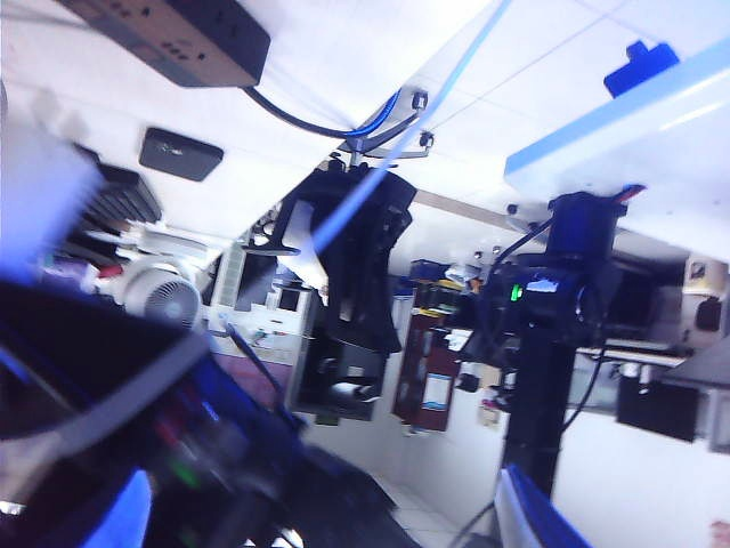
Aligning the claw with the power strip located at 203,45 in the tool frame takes 9.1 cm left and 3.7 cm up.
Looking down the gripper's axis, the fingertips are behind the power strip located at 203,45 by 25.2 cm.
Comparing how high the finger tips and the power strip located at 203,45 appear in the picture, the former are lower.
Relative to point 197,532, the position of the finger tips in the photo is higher.
